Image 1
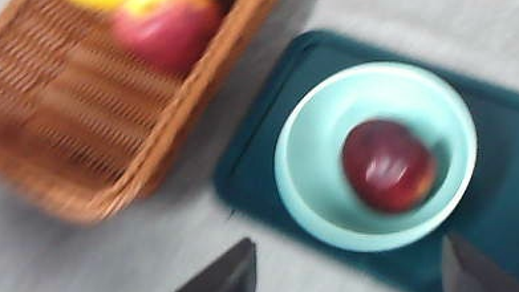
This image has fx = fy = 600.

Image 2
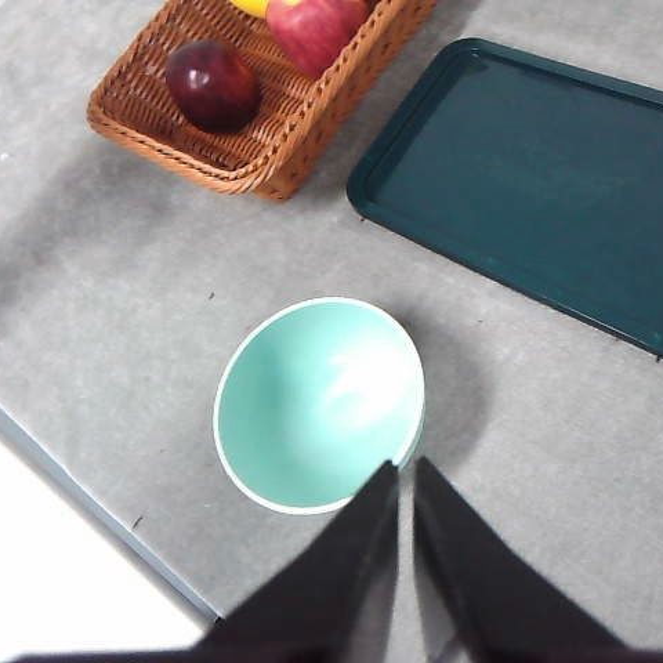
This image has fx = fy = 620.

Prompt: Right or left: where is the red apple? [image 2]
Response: left

